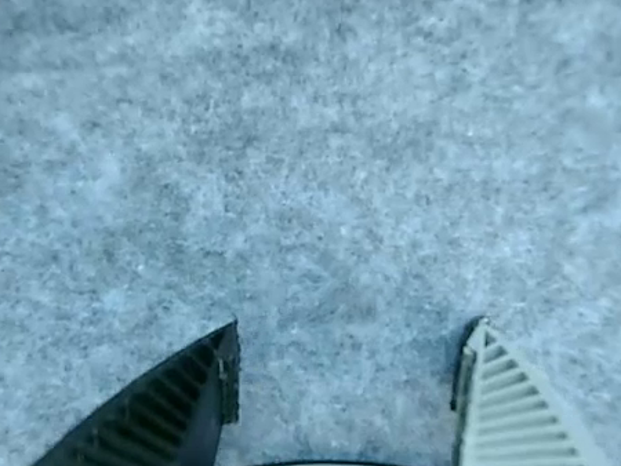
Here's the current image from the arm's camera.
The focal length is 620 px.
Question: How far does the spot at (254, 292) lie from the point of view of this shot? Roughly is fine. Use a full sentence.
Answer: The distance from the camera to the spot at (254, 292) is 0.15 metres.

Question: Distance, the spot at (573, 323) to the spot at (199, 115)? Roughly is fine. Use a full sentence.
Answer: The spot at (199, 115) lies at a distance from the spot at (573, 323) of about 0.09 metres.

Question: Estimate the distance from the camera to the spot at (158, 152). Roughly is fine. Use a full sentence.
Answer: The camera is separated from the spot at (158, 152) by 0.14 metres.

